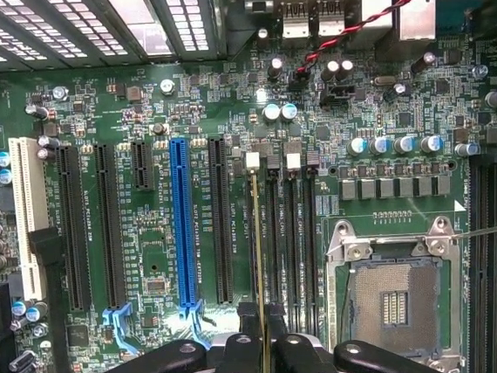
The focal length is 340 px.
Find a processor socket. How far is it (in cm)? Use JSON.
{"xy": [392, 305], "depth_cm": 19.5}
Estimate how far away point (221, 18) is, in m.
0.144
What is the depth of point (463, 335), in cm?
19.7
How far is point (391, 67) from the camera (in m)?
0.186
